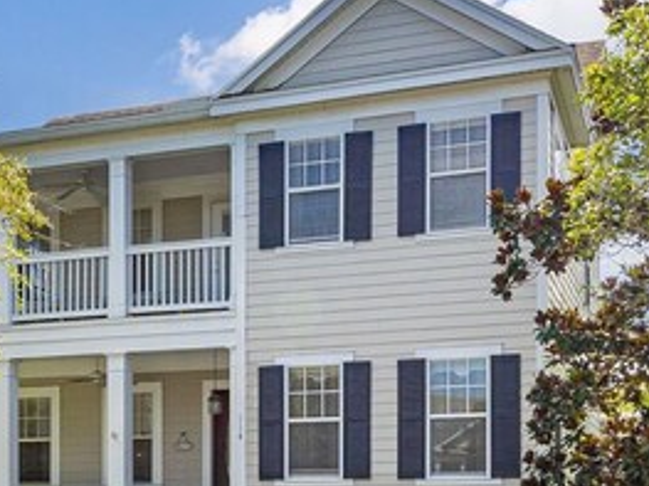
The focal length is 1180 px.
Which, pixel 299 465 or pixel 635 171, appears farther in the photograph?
pixel 299 465

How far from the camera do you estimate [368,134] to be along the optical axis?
51.6 feet

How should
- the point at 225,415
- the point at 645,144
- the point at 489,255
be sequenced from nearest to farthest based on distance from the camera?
1. the point at 645,144
2. the point at 489,255
3. the point at 225,415

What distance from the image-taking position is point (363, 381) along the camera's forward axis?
1524 cm

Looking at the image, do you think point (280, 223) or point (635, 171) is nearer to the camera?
point (635, 171)

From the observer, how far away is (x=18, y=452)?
716 inches

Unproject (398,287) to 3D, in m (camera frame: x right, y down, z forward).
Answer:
(0.95, 0.58, 15.31)

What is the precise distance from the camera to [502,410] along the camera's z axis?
14484mm

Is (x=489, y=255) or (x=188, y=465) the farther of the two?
(x=188, y=465)

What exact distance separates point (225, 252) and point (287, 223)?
41.8 inches

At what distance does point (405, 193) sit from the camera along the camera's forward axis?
15.4m

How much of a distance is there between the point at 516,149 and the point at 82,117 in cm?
918

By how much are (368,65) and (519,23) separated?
2.09m

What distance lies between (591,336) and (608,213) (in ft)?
4.14

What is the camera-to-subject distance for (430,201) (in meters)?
15.4

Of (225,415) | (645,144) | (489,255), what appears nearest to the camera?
(645,144)

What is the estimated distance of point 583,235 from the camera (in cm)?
1094

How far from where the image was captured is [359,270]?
1554 cm

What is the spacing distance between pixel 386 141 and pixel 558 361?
197 inches

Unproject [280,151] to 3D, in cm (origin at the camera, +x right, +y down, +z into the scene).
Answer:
(-61, -123, 1612)

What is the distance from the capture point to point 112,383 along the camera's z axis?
16328mm

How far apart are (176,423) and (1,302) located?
3280 millimetres

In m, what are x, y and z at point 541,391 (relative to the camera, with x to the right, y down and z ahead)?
(2.09, 1.43, 11.46)
